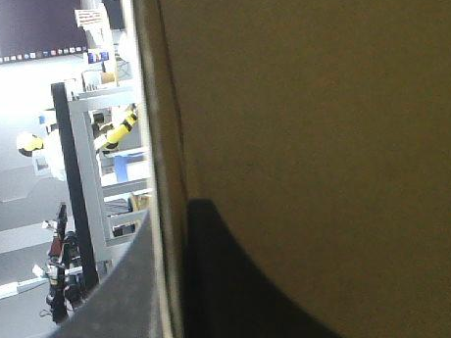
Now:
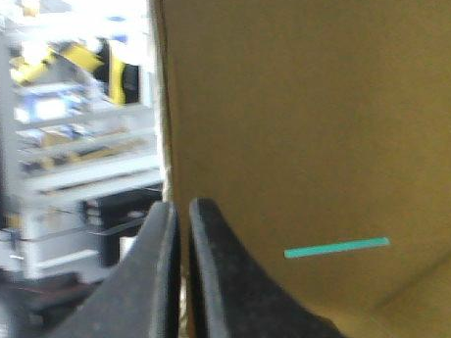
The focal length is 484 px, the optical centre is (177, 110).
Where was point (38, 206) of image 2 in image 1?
hidden
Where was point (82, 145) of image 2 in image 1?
hidden
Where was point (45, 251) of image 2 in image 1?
hidden
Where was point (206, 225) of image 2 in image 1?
on the gripper
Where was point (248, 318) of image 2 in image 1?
on the gripper
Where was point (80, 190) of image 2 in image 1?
hidden
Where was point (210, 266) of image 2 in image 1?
on the gripper
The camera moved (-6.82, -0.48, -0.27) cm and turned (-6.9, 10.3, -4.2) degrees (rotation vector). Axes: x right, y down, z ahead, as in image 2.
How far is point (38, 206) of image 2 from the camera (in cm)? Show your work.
Same point in image 1: hidden, so can't triangulate
Depth by eye: about 206.5 cm
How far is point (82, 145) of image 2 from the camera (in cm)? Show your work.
Same point in image 1: hidden, so can't triangulate
Depth by eye: about 221.3 cm
